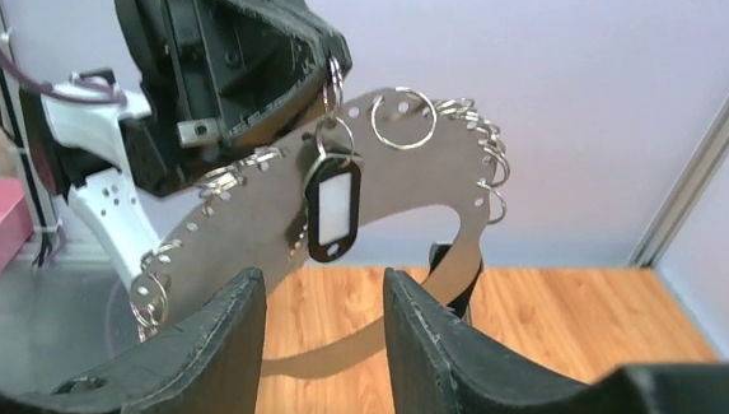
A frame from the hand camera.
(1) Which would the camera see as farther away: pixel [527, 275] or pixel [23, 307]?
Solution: Pixel [527, 275].
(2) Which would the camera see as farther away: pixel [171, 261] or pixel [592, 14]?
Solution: Pixel [592, 14].
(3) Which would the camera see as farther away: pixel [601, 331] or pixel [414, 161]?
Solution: Pixel [601, 331].
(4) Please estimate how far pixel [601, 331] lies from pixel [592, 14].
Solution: 460 mm.
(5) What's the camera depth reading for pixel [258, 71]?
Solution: 235 mm.
